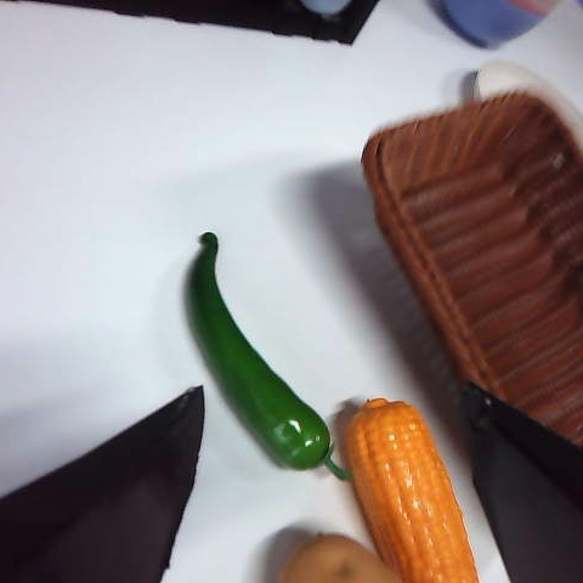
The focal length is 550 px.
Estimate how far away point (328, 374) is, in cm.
37.1
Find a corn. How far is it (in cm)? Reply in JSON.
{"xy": [408, 491], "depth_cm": 29.8}
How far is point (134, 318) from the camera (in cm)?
32.9
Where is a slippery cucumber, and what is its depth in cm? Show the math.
Pixel: (247, 363)
Edge pixels: (190, 266), (308, 469)
Size in pixels = sqrt((308 - 190)^2 + (469 - 266)^2) = 235 px
Actual size ≈ 14.5 cm
Distance from the camera = focal length * actual size / size in pixels = 550 * 14.5 / 235 = 33.9 cm
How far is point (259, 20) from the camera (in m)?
0.508
